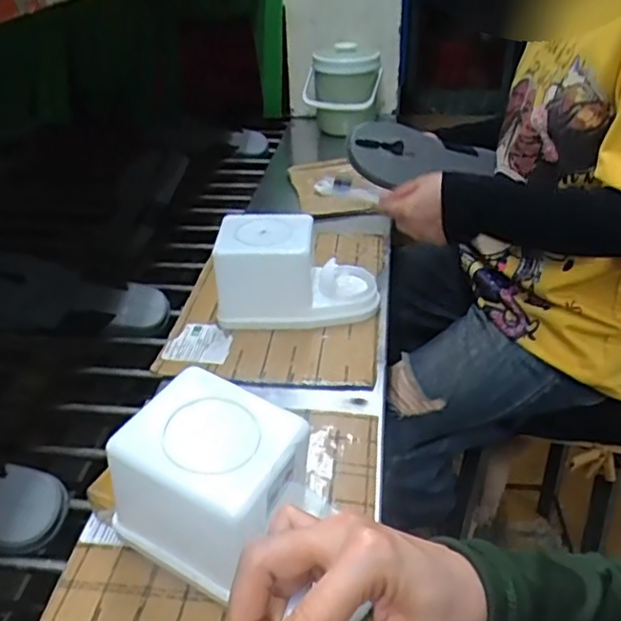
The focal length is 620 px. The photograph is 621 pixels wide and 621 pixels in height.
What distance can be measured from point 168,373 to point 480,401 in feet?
1.399

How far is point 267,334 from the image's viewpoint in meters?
0.733

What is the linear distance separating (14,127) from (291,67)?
71.4 centimetres

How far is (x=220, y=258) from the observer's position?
68.6 centimetres

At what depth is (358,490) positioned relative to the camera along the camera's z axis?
0.527 m

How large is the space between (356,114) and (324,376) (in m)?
0.761

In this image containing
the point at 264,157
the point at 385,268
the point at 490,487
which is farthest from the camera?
the point at 264,157

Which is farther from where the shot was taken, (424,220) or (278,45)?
(278,45)

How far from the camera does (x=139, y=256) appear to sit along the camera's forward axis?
3.223ft

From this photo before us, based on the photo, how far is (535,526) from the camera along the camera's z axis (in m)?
1.426

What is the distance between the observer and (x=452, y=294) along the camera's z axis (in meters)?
1.034

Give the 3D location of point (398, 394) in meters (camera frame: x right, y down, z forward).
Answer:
(0.124, 0.119, 0.871)

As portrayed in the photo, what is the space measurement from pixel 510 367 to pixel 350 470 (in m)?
0.369

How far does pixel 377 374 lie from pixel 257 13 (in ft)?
3.284

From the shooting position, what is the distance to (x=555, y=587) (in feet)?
0.974

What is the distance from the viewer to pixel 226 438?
16.30 inches

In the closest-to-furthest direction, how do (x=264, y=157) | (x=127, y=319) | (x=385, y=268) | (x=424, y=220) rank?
(x=424, y=220)
(x=127, y=319)
(x=385, y=268)
(x=264, y=157)

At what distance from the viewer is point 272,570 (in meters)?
0.255

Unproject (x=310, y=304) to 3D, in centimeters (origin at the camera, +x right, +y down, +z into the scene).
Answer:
(-0.1, -0.7, 71.7)

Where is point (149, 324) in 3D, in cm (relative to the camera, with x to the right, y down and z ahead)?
(-21.2, 1.8, 81.0)

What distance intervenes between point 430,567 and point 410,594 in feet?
0.053

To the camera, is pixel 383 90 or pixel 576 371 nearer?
pixel 576 371

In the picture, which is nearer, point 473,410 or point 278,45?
point 473,410
